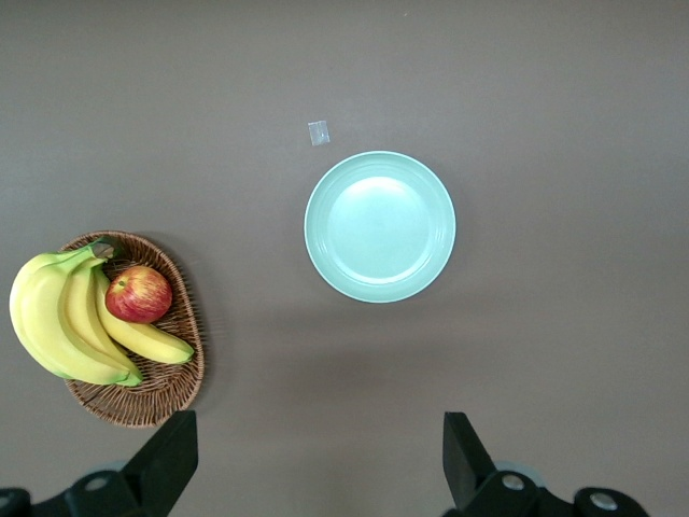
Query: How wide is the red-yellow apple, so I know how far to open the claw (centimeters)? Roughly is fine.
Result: Approximately 7 cm.
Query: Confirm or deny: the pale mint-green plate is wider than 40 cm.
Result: No.
